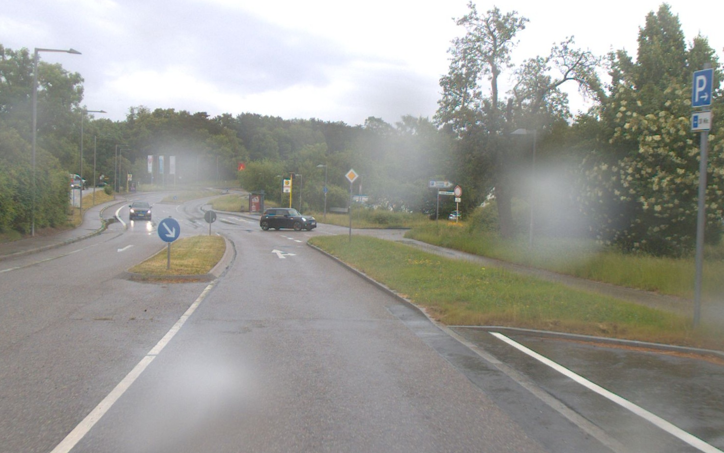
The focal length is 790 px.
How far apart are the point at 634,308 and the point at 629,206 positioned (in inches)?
482

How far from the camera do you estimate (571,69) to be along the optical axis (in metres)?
29.5

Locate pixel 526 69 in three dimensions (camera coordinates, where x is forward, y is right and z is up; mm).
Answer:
(32346, 6626, 6044)

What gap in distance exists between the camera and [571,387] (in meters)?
7.43

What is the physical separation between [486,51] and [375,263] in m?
14.5

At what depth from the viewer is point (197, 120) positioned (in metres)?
19.3

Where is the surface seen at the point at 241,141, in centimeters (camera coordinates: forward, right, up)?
(1950, -299, 199)

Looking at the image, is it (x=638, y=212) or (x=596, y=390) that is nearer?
(x=596, y=390)

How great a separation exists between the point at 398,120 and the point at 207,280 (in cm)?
2750

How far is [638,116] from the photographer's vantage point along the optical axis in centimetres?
2138

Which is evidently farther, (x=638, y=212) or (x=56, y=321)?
(x=638, y=212)

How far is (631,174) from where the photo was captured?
22.1 metres

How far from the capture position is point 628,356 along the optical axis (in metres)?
9.95

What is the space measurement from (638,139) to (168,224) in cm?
1265

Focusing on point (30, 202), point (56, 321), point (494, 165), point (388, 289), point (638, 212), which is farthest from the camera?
point (30, 202)

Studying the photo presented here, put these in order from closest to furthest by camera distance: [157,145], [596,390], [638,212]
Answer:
[596,390] → [157,145] → [638,212]

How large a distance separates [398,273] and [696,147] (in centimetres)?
964

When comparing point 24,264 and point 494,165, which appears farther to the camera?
point 494,165

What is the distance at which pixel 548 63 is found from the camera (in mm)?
31687

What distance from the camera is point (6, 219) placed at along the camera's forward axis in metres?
31.6

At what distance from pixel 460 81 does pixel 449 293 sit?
67.8 ft

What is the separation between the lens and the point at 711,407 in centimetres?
673

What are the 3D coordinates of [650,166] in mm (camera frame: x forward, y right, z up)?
(21780, 7757, 1561)
